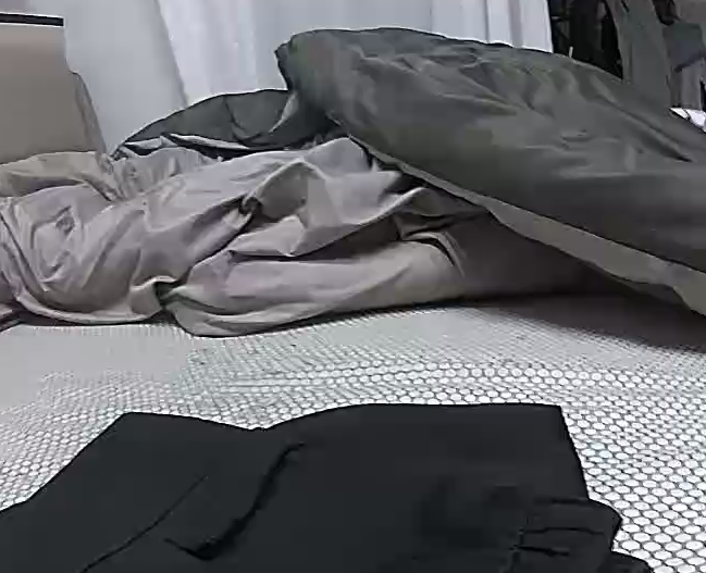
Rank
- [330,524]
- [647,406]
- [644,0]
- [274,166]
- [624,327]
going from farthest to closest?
[644,0]
[274,166]
[624,327]
[647,406]
[330,524]

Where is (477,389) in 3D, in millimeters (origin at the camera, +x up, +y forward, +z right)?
(-80, 518, 98)

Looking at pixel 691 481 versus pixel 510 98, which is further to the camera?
pixel 510 98

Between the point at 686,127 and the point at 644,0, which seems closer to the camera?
the point at 686,127

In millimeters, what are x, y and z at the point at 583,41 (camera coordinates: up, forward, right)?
(1540, 3694, 1337)

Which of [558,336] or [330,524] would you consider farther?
[558,336]

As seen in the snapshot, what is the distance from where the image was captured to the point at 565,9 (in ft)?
12.104

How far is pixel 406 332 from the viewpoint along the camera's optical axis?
0.687 meters

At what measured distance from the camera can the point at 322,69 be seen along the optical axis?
3.245ft

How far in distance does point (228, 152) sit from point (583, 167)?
27.72 inches

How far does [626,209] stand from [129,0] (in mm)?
1956

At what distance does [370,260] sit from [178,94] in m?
1.526

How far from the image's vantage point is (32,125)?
1.796 meters

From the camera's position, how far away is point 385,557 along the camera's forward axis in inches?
10.90

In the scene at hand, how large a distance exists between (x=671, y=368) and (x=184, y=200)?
0.615 m

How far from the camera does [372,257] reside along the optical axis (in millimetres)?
766

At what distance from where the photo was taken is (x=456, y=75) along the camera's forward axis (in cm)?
76.9

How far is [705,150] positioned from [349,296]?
470 millimetres

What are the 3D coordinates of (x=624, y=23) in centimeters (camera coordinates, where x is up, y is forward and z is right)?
(163.5, 351.2, 153.8)

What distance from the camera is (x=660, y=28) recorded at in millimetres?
3457

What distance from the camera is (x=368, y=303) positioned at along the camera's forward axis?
760mm

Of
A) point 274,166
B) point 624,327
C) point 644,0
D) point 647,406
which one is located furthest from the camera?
point 644,0

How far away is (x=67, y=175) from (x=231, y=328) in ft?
1.779
